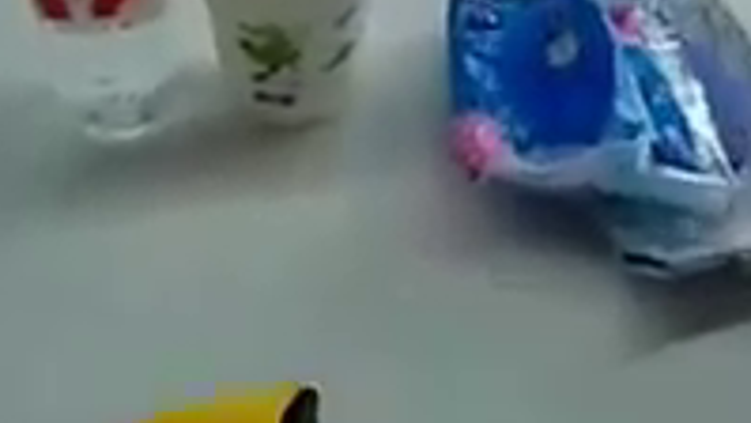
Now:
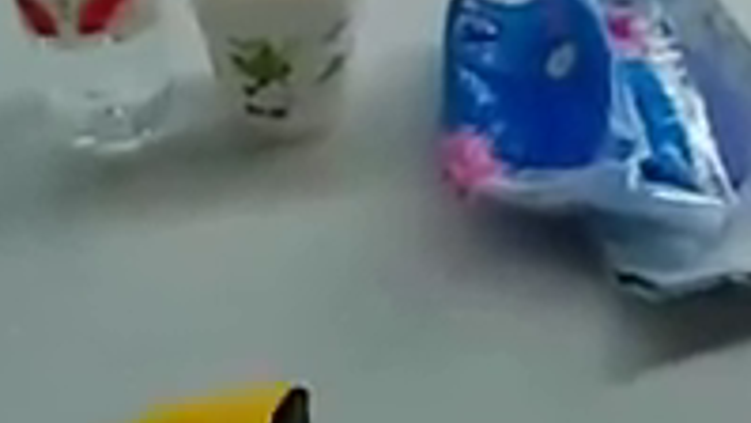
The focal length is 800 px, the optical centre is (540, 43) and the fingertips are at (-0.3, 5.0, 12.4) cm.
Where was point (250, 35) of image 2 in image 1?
[262, 21]
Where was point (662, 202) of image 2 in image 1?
[668, 181]
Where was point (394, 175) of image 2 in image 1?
[402, 160]
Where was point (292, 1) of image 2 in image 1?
out of view
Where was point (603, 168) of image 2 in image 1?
[611, 149]
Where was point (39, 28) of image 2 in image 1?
[51, 12]
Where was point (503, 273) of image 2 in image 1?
[512, 255]
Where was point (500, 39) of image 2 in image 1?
[501, 28]
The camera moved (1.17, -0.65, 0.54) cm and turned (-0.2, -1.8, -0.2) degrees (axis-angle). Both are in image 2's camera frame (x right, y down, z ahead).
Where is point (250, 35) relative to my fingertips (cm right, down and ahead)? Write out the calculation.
In image 1: (262, 21)
Lens distortion: small
With the camera's turn undone = (262, 21) rotated by (0.2, 1.8, 0.2) degrees = (290, 18)
Parallax in x = 290 - 250 = 40 px
Pixels from centre = 290 - 540 = -250 px
Depth = (focal length × move right - pixels from centre × move ahead) / parallax = (800 × 1.17 - (-250) × 0.54) / 40 = (936 - (-135)) / 40 = 1071 / 40 = 26.8 cm
Right of the camera ≈ -10.2 cm
Down from the camera ≈ -0.3 cm
Offset = (right, down, depth) - fingertips = (-10.2, -0.3, 26.8) - (-0.3, 5.0, 12.4) = (-9.9, -5.3, 14.4) cm
Between the fingers? no
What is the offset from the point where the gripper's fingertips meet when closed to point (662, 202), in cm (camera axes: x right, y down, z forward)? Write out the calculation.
In image 1: (668, 181)
Lens distortion: small
With the camera's turn undone = (668, 181) rotated by (0.2, 1.8, 0.2) degrees = (693, 179)
Parallax in x = 693 - 662 = 31 px
Pixels from centre = 693 - 540 = 153 px
Depth = (focal length × move right - pixels from centre × move ahead) / parallax = (800 × 1.17 - 153 × 0.54) / 31 = (936 - 82.62) / 31 = 853.38 / 31 = 27.5 cm
Right of the camera ≈ 4.3 cm
Down from the camera ≈ 5.6 cm
Offset = (right, down, depth) - fingertips = (4.3, 5.6, 27.5) - (-0.3, 5.0, 12.4) = (4.6, 0.6, 15.1) cm
Between the fingers? no
